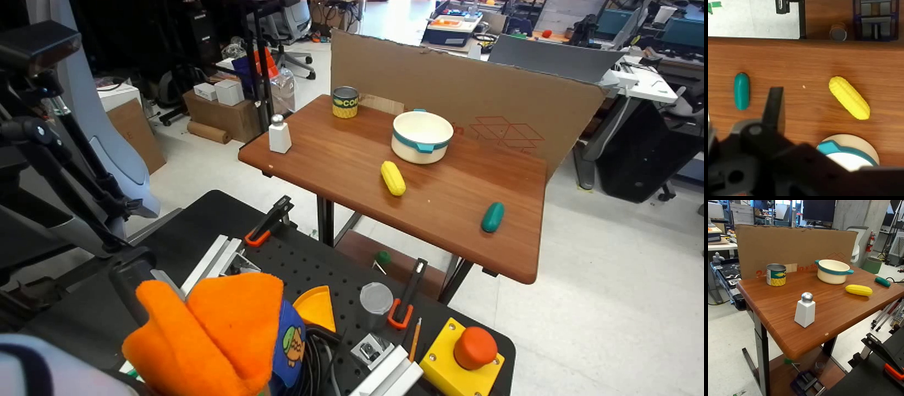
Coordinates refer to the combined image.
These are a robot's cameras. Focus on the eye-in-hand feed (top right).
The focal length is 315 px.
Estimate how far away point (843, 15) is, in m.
1.26
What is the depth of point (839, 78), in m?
0.51
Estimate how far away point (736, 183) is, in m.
0.11
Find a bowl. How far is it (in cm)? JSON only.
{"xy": [855, 141], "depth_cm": 55.3}
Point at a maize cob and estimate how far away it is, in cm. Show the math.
Location: (850, 98)
Endpoints: (830, 78), (868, 118)
Size in pixels = √((868 − 830)² + (118 − 78)²) = 55 px
Actual size ≈ 9.1 cm
Distance from the camera = focal length × actual size ÷ size in pixels = 315 × 9.1 ÷ 55 = 52.1 cm
